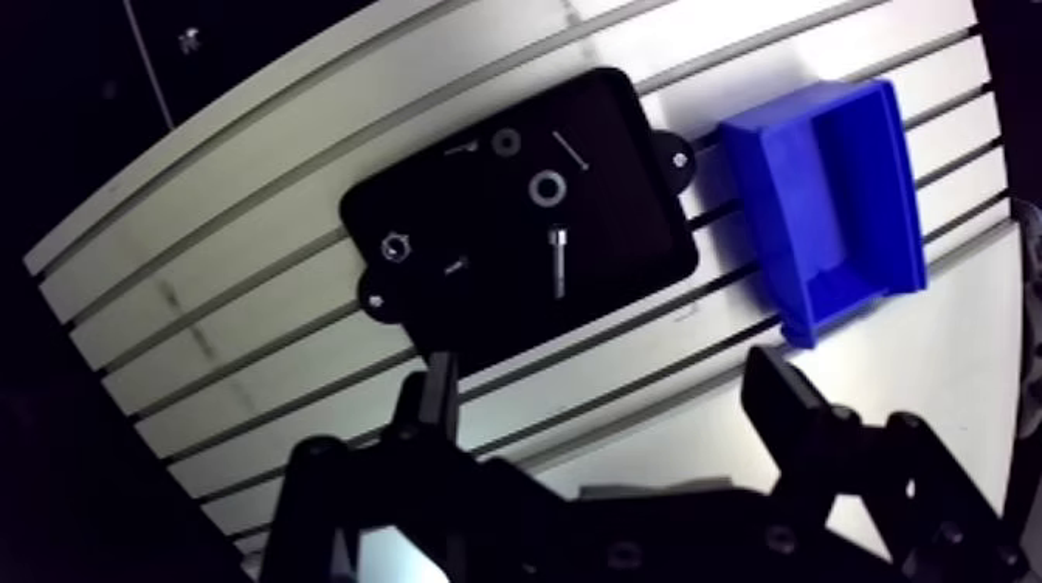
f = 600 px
If your eyes travel up the frame, which of the small screw at (455, 267) or the thin pin is the final one they meet?
Answer:
the thin pin
Measuring distance in pixels from the image's bottom edge, which of the nut at (397, 248) or the smaller washer at (506, 144) is closer?
Answer:
the nut
After rotating the image a quarter turn to the left, would the thin pin sit below or above the nut at (397, 248)?
Answer:
above
